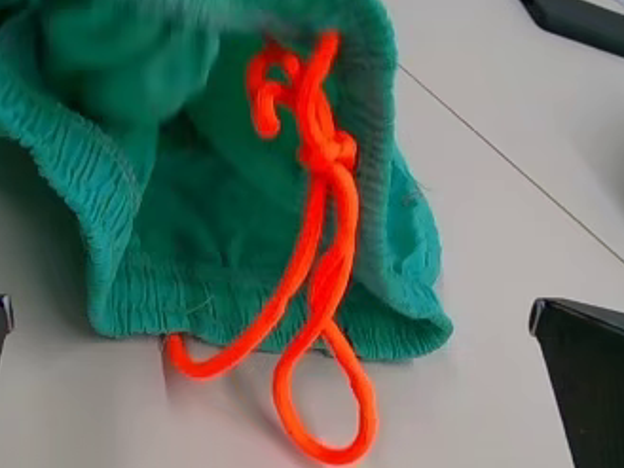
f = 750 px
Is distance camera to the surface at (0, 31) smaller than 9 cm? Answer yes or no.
no
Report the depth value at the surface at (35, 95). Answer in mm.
188 mm
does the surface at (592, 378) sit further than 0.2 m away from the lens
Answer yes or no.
no
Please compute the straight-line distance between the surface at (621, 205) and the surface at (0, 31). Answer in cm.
34.1 cm
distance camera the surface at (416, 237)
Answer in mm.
255 mm
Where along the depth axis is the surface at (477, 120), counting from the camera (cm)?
43.5 cm
